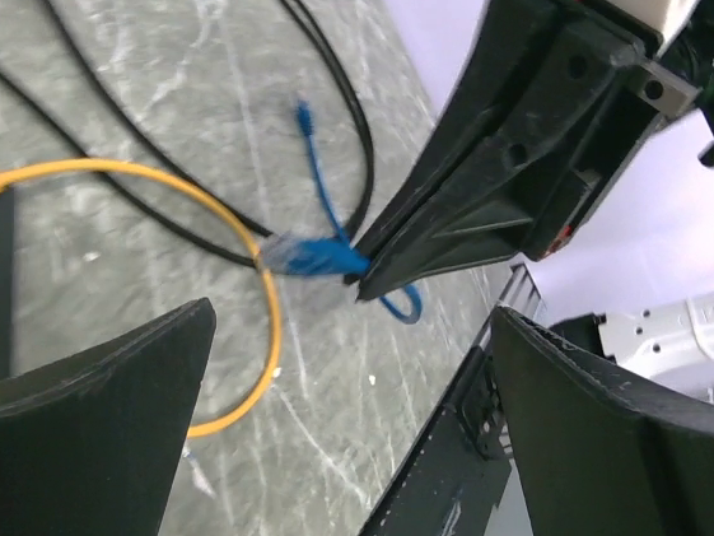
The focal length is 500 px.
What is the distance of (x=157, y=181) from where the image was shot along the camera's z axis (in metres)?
0.325

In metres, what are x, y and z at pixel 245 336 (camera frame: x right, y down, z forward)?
(-0.076, 0.047, 0.341)

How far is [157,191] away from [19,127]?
80 millimetres

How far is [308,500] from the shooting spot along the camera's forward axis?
33.9 centimetres

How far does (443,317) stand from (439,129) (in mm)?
396

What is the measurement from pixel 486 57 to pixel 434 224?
2.43 inches

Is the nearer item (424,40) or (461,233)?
(461,233)

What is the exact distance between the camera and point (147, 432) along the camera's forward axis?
109 millimetres

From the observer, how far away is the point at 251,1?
0.468 metres

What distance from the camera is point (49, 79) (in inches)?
11.39

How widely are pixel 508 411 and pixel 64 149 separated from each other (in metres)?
0.278

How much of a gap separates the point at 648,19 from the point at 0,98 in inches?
11.98

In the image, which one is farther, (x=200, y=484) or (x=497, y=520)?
(x=497, y=520)

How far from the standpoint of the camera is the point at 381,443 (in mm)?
414

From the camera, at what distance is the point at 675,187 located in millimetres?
678

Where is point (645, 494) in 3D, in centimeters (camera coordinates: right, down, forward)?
(3.8, 3.0, 6.4)

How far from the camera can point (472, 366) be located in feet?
1.841

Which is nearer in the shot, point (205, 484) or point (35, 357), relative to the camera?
point (35, 357)

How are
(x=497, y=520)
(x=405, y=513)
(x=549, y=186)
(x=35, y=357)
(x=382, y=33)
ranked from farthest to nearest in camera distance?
1. (x=382, y=33)
2. (x=497, y=520)
3. (x=405, y=513)
4. (x=35, y=357)
5. (x=549, y=186)

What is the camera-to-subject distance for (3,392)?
8.1 centimetres

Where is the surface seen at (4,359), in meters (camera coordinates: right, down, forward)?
(-0.147, 0.038, 0.210)

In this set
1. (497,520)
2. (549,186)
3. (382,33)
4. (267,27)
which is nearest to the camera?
(549,186)
